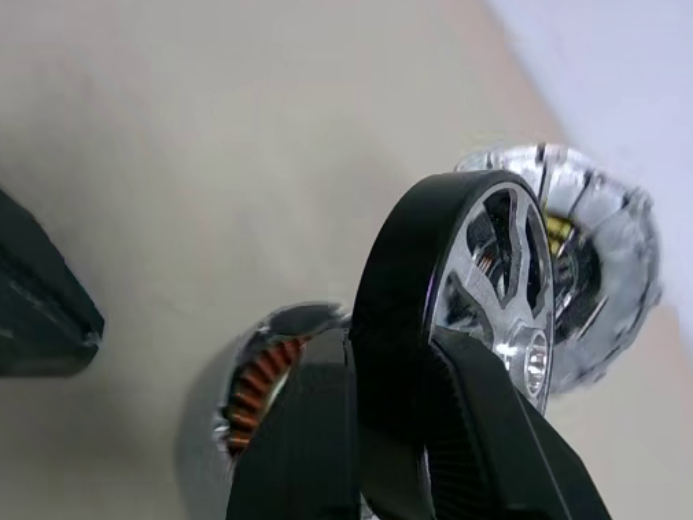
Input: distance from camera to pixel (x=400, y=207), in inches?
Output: It's 4.0 in away.
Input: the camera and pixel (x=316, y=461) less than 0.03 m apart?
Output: No.
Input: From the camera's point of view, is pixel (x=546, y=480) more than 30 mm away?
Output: Yes.
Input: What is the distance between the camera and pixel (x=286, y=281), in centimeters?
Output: Approximately 20.7 cm.
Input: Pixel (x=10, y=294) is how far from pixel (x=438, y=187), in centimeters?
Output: It comes to 7.4 cm.
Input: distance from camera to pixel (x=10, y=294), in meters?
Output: Somewhere near 0.075 m.
